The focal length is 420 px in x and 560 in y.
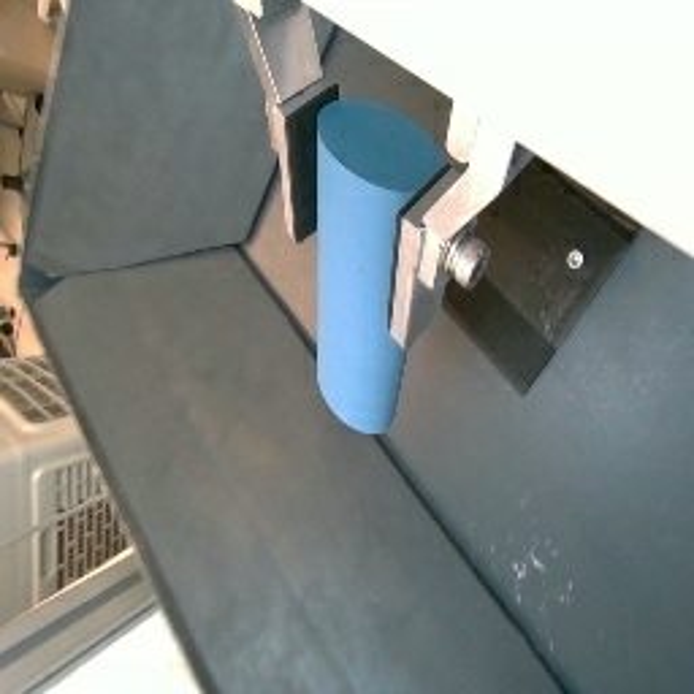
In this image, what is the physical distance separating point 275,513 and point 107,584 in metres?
0.165

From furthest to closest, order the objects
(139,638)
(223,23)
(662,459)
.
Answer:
(139,638), (223,23), (662,459)

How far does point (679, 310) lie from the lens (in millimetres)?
276

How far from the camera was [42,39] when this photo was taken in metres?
1.937

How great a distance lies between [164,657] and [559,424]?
1.298 ft

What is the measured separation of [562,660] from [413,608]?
11.8 centimetres

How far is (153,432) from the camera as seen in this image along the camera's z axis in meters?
0.401

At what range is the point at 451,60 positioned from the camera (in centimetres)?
7.2

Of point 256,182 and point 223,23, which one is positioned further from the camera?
point 256,182

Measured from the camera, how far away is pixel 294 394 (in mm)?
412

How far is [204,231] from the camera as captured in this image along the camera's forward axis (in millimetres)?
463

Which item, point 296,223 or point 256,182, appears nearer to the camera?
point 296,223

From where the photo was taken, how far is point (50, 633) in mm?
341

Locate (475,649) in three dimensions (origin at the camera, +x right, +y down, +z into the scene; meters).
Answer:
(0.108, 0.180, 0.332)

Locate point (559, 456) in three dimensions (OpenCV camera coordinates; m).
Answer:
(0.168, 0.063, 0.320)

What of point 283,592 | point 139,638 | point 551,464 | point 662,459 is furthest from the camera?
point 139,638

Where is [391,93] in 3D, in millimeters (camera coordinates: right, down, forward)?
(46, -167, 371)

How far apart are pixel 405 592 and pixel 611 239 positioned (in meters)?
0.253

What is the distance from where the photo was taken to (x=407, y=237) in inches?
4.21

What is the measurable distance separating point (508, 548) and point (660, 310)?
0.175 metres

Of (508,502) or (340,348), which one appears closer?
(340,348)

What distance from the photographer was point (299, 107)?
0.421 feet

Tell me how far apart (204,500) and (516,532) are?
26.7 cm
